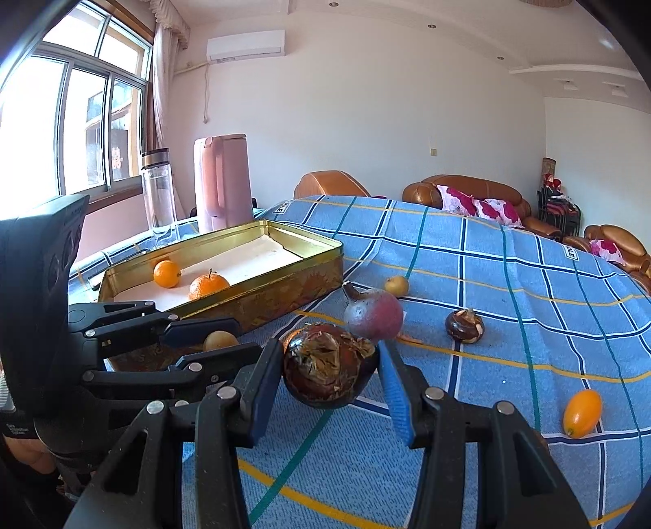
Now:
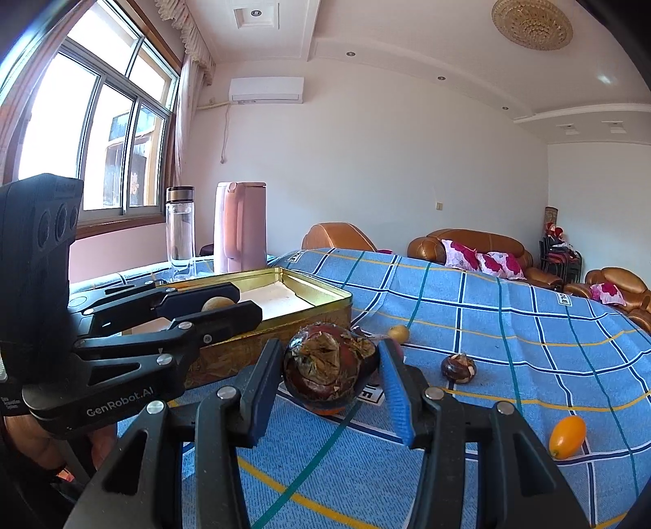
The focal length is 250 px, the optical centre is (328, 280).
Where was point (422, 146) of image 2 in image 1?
[413, 93]
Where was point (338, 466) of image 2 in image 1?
[332, 451]
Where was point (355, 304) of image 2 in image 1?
[348, 254]
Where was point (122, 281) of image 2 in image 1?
[106, 259]
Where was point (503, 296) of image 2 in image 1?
[507, 244]
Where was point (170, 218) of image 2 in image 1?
[147, 184]
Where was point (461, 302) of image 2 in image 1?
[462, 250]
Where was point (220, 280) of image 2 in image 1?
[204, 240]
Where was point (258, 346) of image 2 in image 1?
[239, 311]
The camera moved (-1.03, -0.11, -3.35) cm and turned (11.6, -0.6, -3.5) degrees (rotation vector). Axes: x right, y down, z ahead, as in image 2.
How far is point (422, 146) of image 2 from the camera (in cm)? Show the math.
Match in image 1: (413, 93)
Lens distortion: too large to triangulate
Depth by eye: about 252.0 cm
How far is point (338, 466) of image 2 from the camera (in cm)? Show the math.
Match in image 1: (332, 451)
Lens distortion: too large to triangulate
Depth by eye: about 13.4 cm
